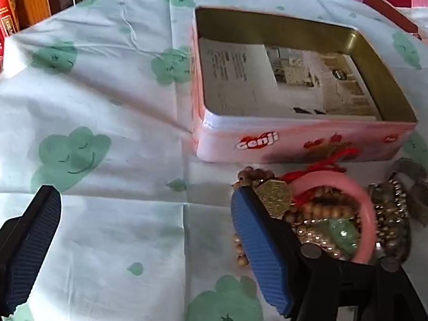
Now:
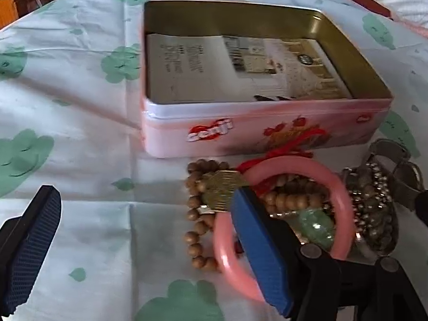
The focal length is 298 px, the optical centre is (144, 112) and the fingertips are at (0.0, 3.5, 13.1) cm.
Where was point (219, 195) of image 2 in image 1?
[267, 202]
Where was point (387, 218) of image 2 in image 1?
[403, 231]
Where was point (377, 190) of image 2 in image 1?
[397, 205]
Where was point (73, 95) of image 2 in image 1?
[124, 94]
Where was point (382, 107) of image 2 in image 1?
[407, 130]
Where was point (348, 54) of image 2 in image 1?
[379, 73]
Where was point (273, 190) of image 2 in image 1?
[312, 200]
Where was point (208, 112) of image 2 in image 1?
[257, 124]
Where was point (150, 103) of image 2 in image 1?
[207, 112]
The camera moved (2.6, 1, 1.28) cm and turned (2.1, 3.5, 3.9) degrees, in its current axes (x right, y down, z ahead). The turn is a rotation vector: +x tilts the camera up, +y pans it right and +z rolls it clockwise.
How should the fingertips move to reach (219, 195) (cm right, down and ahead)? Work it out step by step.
Match in image 1: (267, 202)
Lens distortion: too large to triangulate
Estimated depth ≈ 14.0 cm
Right of the camera ≈ 3.7 cm
Down from the camera ≈ 4.1 cm
From the fingertips = (right, down, depth) - fingertips = (3.7, 4.1, 14.0) - (0.0, 3.5, 13.1) = (3.7, 0.6, 0.9) cm
Between the fingers? maybe
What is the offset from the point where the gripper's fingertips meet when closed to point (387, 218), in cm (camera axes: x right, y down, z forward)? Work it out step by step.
Match in image 1: (403, 231)
Lens distortion: too large to triangulate
Estimated depth ≈ 13.7 cm
Right of the camera ≈ 16.0 cm
Down from the camera ≈ 6.9 cm
From the fingertips = (right, down, depth) - fingertips = (16.0, 6.9, 13.7) - (0.0, 3.5, 13.1) = (16.0, 3.4, 0.6) cm
Between the fingers? no
